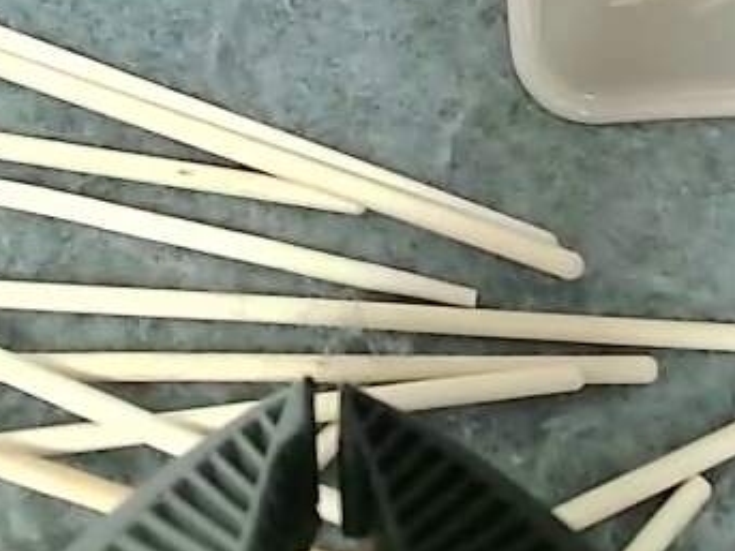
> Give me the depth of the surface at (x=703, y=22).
Around 17.9 cm.
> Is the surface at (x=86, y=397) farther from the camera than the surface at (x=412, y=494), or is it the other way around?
The surface at (x=86, y=397).
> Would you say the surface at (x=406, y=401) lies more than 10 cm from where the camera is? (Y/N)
Y.
